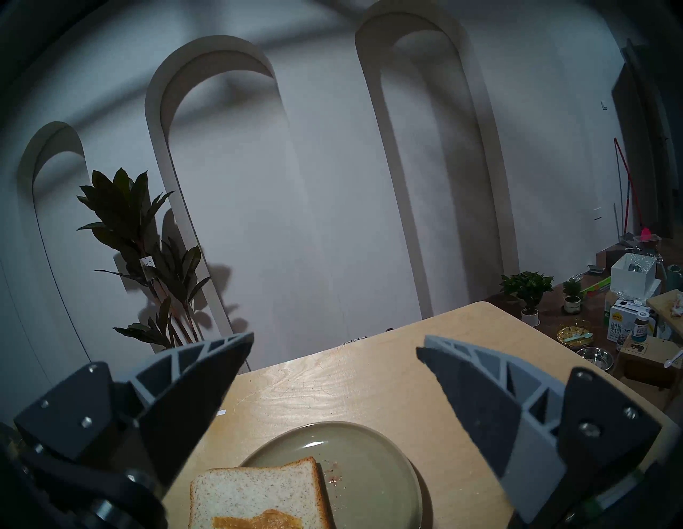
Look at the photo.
Relative to the camera, is the spot at pixel x=129, y=237 farther off than the spot at pixel x=390, y=92? (yes/no) Answer: no
Compute the depth of the spot at pixel x=344, y=349 in camera coordinates. In m, please. Answer: 0.48 metres
What's the distance to the spot at pixel x=418, y=283 from the camera position in m? Answer: 1.89 metres
Determine whether the spot at pixel x=139, y=342 is positioned at a distance of less than 1 metre from the camera. (yes/no) Answer: no
How far off is the spot at pixel x=199, y=43 from whoever took this picture in m? Answer: 1.30 metres
